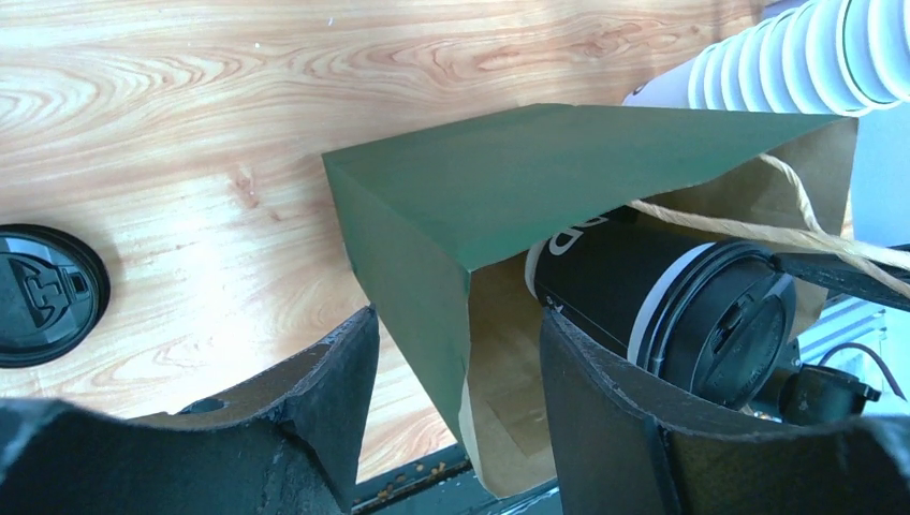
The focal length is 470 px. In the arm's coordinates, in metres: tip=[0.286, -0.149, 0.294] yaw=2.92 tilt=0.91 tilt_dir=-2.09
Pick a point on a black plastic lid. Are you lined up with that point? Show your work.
Black plastic lid: at (55, 281)
Where the gripper would land if it went straight down: (348, 268)
Error right in the image ≈ -0.199 m
Error up in the image ≈ -0.005 m
Image right, in the arm's axes = (cos(yaw), sin(yaw)) = (cos(2.92), sin(2.92)) = (-0.976, 0.220)
Image up, in the arm's axes = (-sin(yaw), cos(yaw)) = (-0.220, -0.976)
Move = error right * image right + error up * image up = -0.199 * (-0.976, 0.220) + (-0.005) * (-0.220, -0.976) = (0.195, -0.039) m
New position = tip + move = (0.286, -0.149) + (0.195, -0.039) = (0.481, -0.188) m
Length of the move = sqrt(0.195^2 + (-0.039)^2) = 0.199 m
Lined up (within 0.02 m)? 0.199 >= 0.02, so no
